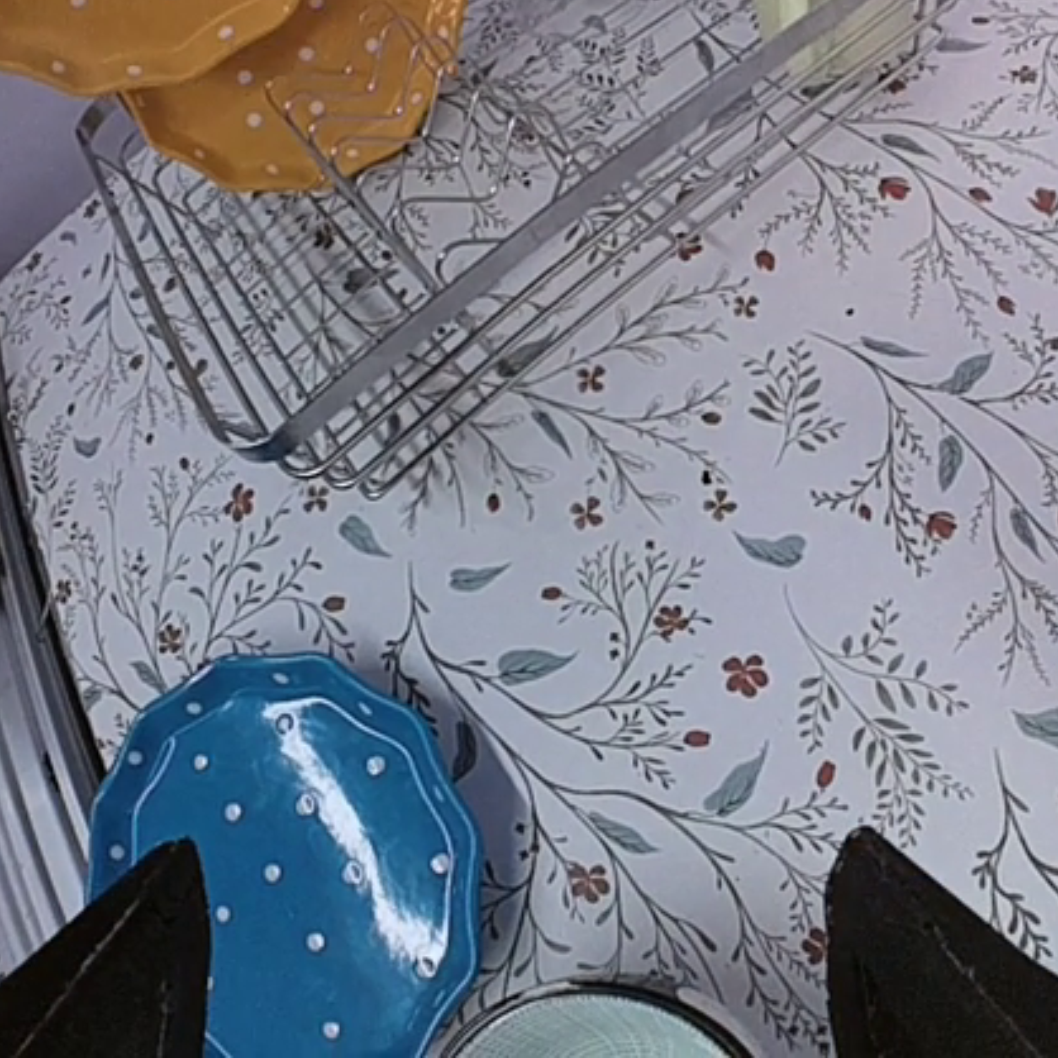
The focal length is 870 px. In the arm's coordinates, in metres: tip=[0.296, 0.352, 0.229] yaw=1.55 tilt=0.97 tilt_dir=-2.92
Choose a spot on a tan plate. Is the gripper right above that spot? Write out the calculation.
Tan plate: at (355, 64)
Going straight down, the gripper lands at: (720, 860)
Offset right in the picture: about -0.132 m
Offset up in the picture: about 0.393 m
Picture right, in the arm's axes = (cos(yaw), sin(yaw)) = (cos(1.55), sin(1.55)) = (0.021, 1.000)
Picture up, in the arm's axes = (-sin(yaw), cos(yaw)) = (-1.000, 0.021)
Move = offset right * picture right + offset up * picture up = -0.132 * (0.021, 1.000) + 0.393 * (-1.000, 0.021) = (-0.396, -0.124) m
New position = tip + move = (0.296, 0.352) + (-0.396, -0.124) = (-0.100, 0.228) m
Length of the move = sqrt((-0.396)^2 + (-0.124)^2) = 0.415 m
Lined up (within 0.02 m)? 0.415 >= 0.02, so no
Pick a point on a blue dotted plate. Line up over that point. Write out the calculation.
Blue dotted plate: at (322, 811)
Going straight down, the gripper lands at: (720, 860)
Offset right in the picture: about -0.156 m
Offset up in the picture: about 0.025 m
Picture right, in the arm's axes = (cos(yaw), sin(yaw)) = (cos(1.55), sin(1.55)) = (0.021, 1.000)
Picture up, in the arm's axes = (-sin(yaw), cos(yaw)) = (-1.000, 0.021)
Move = offset right * picture right + offset up * picture up = -0.156 * (0.021, 1.000) + 0.025 * (-1.000, 0.021) = (-0.028, -0.155) m
New position = tip + move = (0.296, 0.352) + (-0.028, -0.155) = (0.268, 0.197) m
Length of the move = sqrt((-0.028)^2 + (-0.155)^2) = 0.158 m
Lined up before moving (within 0.02 m)? 0.158 >= 0.02, so no
